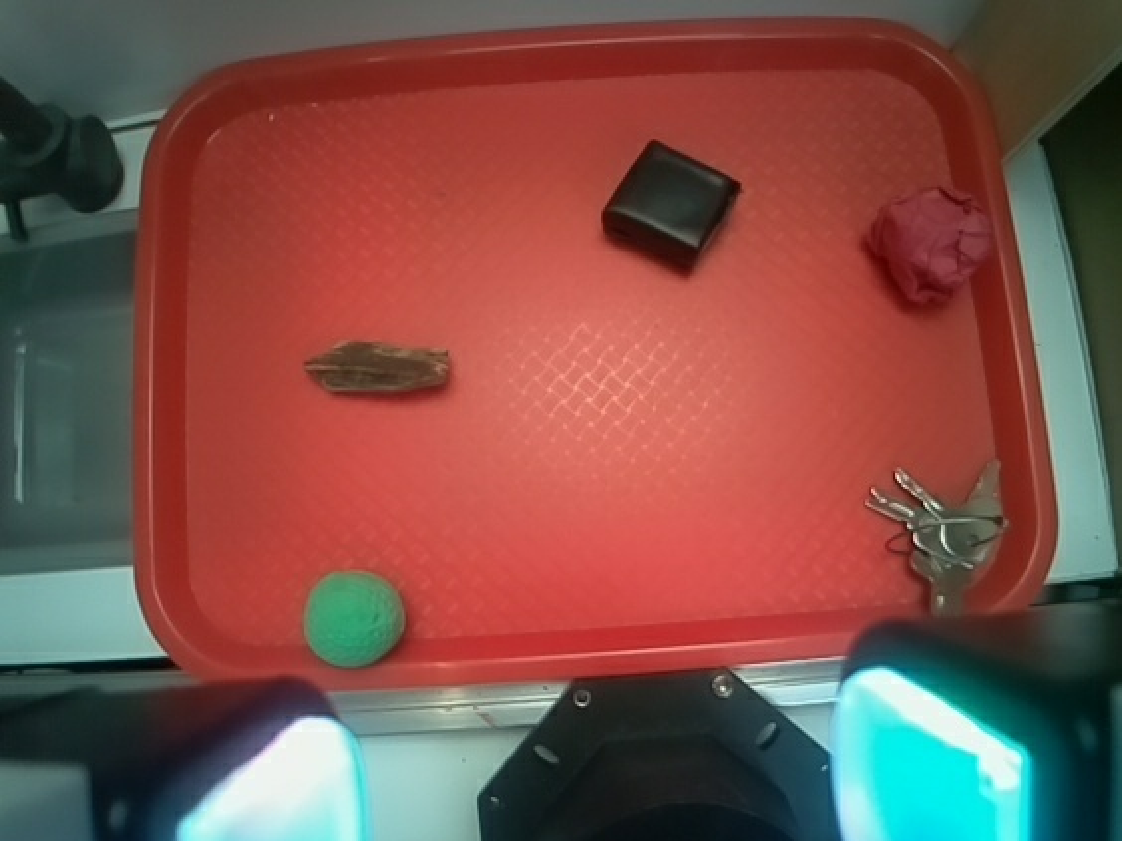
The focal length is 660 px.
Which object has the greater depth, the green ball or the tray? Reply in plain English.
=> Of the green ball and the tray, the one with the larger depth is the tray.
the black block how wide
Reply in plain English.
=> A gripper closing on the black block needs an opening of about 48mm.
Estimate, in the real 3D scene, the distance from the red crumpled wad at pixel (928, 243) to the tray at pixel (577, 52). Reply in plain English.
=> The Euclidean distance from the red crumpled wad to the tray measures 189mm.
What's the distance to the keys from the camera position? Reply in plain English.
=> The camera sees the keys at a depth of 291mm.
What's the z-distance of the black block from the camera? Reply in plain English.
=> From where the picture was taken, the black block is about 291mm away.
